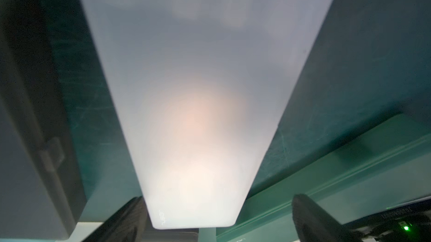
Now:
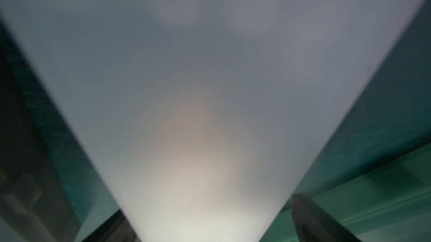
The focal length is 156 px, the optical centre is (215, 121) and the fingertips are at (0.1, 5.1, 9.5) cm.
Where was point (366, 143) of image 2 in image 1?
[332, 122]
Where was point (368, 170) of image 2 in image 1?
[335, 147]
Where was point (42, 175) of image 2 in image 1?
[65, 143]
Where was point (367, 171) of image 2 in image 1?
[335, 148]
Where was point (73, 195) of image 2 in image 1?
[84, 168]
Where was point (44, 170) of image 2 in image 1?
[66, 140]
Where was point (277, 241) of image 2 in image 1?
[262, 212]
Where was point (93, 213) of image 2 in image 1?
[99, 186]
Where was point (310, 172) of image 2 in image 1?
[288, 147]
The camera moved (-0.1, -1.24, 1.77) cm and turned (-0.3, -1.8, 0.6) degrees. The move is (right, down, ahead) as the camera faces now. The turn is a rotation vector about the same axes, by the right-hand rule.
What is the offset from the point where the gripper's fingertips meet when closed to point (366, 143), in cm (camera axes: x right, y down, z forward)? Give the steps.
Match in image 1: (332, 122)
Lens distortion: small
Without the rotation = (332, 122) rotated by (0.3, 1.8, -0.6) degrees = (340, 120)
Parallax in x = 340 - 366 = -26 px
Pixels from centre = 340 - 215 = 125 px
Depth = (focal length * move right - pixels from centre * move ahead) / parallax = (156 * (-0.1) - 125 * 1.77) / (-26) = (-15.6 - 221.25) / (-26) = -236.85 / (-26) = 9.1 cm
Right of the camera = (x - centre x) * depth / focal length = (366 - 215) * 9.1 / 156 = 8.8 cm
Down from the camera = (y - centre y) * depth / focal length = (143 - 121) * 9.1 / 156 = 1.3 cm
From the fingertips = (right, down, depth) - fingertips = (8.8, 1.3, 9.1) - (0.1, 5.1, 9.5) = (8.7, -3.8, -0.4) cm
Between the fingers? no
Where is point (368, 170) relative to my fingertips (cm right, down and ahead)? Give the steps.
Match in image 1: (335, 147)
Lens distortion: small
Without the rotation = (335, 147) rotated by (0.3, 1.8, -0.6) degrees = (343, 145)
Parallax in x = 343 - 368 = -25 px
Pixels from centre = 343 - 215 = 128 px
Depth = (focal length * move right - pixels from centre * move ahead) / parallax = (156 * (-0.1) - 128 * 1.77) / (-25) = (-15.6 - 226.56) / (-25) = -242.16 / (-25) = 9.7 cm
Right of the camera ~ 9.5 cm
Down from the camera ~ 2.9 cm
From the fingertips = (right, down, depth) - fingertips = (9.5, 2.9, 9.7) - (0.1, 5.1, 9.5) = (9.4, -2.2, 0.2) cm
Between the fingers? no
